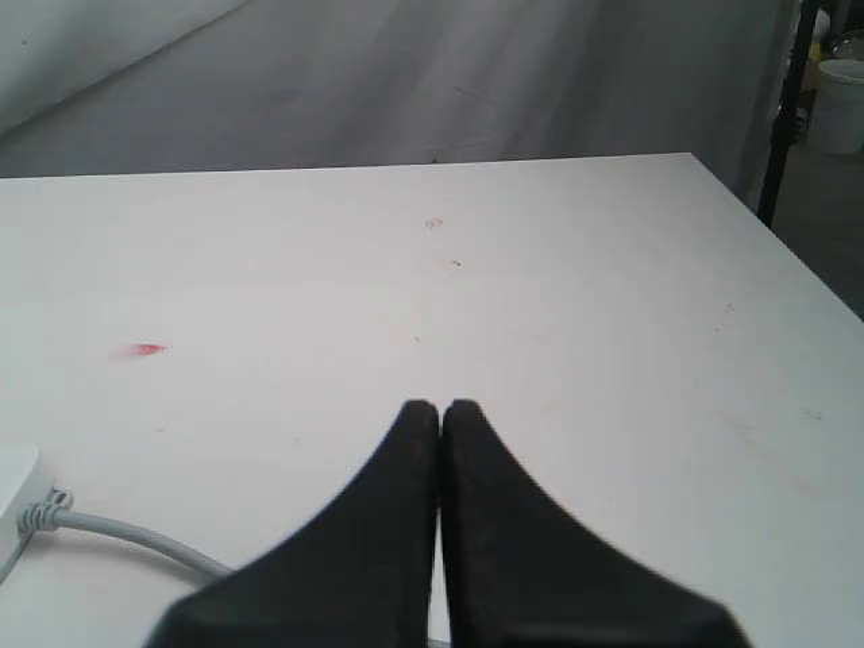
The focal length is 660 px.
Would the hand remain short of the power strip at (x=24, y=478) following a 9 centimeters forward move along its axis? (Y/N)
Y

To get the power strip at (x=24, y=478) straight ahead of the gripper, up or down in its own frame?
Down

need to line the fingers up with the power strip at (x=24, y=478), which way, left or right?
Left

